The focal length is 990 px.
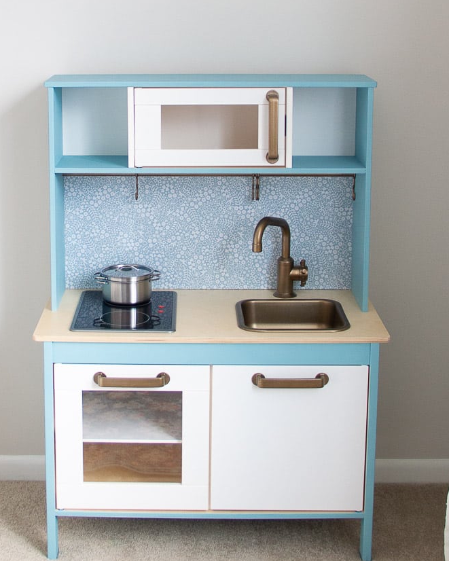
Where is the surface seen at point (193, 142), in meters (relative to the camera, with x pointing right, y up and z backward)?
(-0.08, 0.35, -2.53)

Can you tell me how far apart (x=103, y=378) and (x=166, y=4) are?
104cm

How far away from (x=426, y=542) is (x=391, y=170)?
1.02m

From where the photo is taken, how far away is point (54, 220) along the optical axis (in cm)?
259

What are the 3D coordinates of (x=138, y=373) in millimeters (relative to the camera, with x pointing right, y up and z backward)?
(-214, -233, -2488)

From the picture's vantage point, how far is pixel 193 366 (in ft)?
8.16

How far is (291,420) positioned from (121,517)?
51 centimetres

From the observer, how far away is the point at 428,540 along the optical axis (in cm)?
272

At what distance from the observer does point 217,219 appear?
9.27 ft

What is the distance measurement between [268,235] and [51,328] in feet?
2.31

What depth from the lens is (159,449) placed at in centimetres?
254

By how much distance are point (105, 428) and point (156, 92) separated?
0.86 metres

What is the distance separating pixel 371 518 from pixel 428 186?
0.94 meters

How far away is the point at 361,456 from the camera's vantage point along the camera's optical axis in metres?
2.56

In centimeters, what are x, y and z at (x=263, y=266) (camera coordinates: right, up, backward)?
(11, 4, -286)

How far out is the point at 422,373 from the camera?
298 cm

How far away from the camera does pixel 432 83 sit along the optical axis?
2.78m

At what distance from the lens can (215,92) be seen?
2.48 meters
